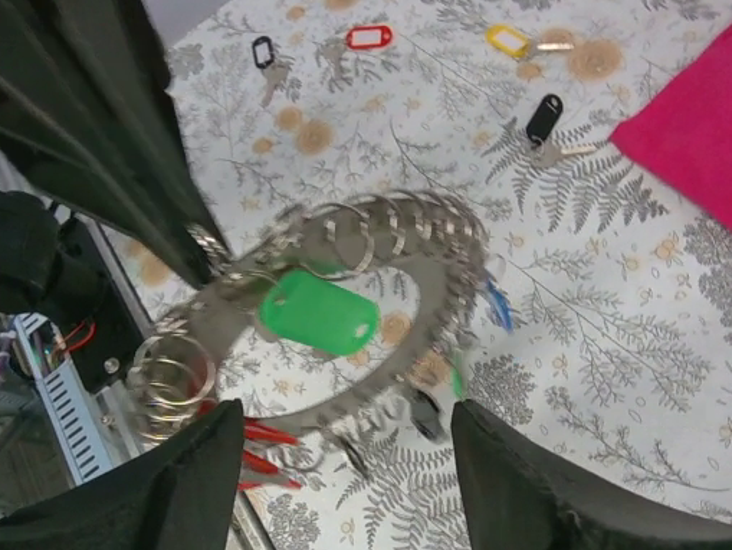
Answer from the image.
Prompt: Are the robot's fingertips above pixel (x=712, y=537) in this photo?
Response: yes

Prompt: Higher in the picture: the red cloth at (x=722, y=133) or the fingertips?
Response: the red cloth at (x=722, y=133)

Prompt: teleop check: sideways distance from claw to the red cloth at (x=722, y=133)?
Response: right: 28 centimetres

